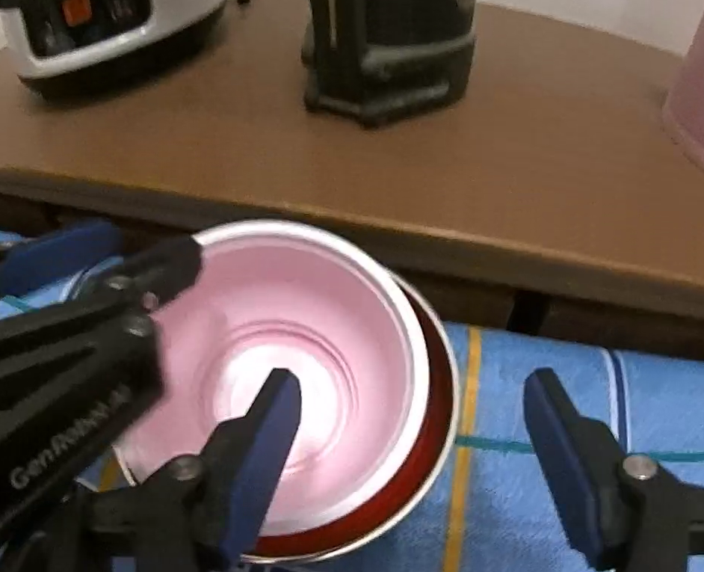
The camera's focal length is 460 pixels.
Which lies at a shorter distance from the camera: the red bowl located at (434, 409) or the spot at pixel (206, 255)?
The red bowl located at (434, 409)
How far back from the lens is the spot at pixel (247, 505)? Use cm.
7.8 cm
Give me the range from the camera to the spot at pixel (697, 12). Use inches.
14.0 in
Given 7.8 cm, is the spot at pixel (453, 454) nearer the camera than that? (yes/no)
No
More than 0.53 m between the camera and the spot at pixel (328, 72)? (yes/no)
No
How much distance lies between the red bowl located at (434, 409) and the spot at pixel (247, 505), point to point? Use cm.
8.4 cm
